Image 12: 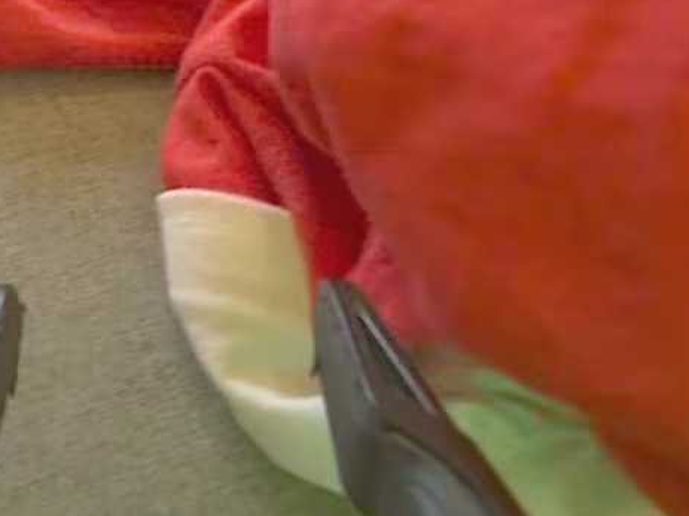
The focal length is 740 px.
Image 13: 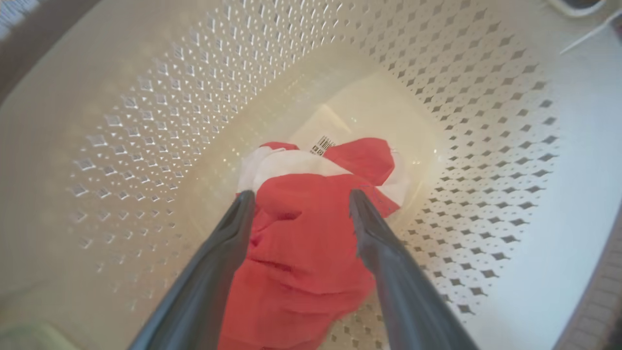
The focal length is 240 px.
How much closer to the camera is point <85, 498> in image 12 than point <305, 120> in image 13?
10.8 centimeters
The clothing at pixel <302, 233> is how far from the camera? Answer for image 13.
About 14.1 centimeters
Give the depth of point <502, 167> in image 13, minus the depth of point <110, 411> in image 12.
3.7 centimeters
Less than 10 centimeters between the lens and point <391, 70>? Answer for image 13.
No
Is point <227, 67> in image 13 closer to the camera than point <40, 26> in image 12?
Yes
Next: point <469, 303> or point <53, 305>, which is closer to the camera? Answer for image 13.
Point <53, 305>
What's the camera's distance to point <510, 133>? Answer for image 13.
About 17.9 centimeters
